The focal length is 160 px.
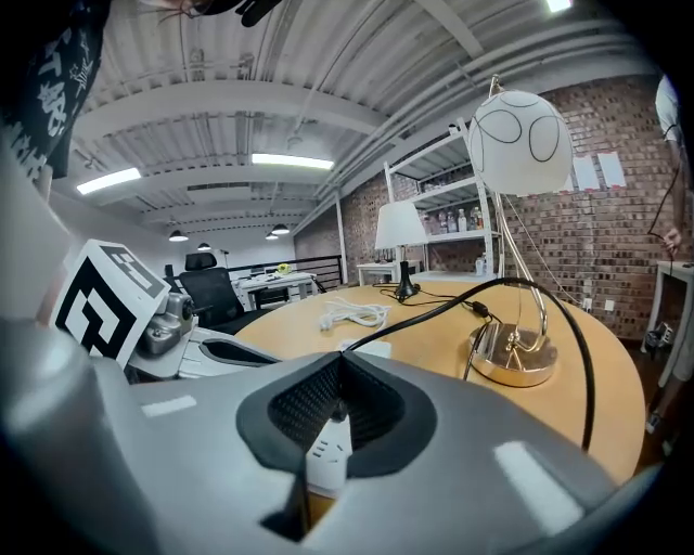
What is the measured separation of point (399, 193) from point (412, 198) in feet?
2.803

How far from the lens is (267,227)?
4.729 meters

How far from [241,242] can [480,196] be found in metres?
5.509

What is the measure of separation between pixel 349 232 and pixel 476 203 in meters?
2.331

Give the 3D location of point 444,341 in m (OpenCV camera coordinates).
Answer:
(0.180, 0.130, 0.260)

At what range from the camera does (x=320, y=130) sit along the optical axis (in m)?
1.831

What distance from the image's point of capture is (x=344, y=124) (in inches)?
57.79

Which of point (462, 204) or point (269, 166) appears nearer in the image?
point (462, 204)

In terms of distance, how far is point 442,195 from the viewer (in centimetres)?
127.2

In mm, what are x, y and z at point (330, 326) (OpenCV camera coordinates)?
(-40, 135, 382)

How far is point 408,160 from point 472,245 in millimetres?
1068

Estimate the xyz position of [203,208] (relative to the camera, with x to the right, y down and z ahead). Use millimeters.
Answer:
(-3322, -1461, 2903)

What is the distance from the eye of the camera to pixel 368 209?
2.708 meters

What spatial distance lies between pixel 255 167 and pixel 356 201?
6.224 feet

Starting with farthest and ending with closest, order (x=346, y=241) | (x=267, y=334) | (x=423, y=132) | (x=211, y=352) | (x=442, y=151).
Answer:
(x=346, y=241), (x=423, y=132), (x=442, y=151), (x=267, y=334), (x=211, y=352)

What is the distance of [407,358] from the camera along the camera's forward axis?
0.775 feet

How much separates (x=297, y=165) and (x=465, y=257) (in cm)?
296.2

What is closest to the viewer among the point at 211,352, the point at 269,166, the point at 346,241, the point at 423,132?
the point at 211,352

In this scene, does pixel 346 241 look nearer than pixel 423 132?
No

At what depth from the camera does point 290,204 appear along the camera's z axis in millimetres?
3933

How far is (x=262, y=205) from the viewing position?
359.7cm

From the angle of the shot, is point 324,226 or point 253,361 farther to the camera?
point 324,226

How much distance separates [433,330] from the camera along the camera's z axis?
31.0 cm
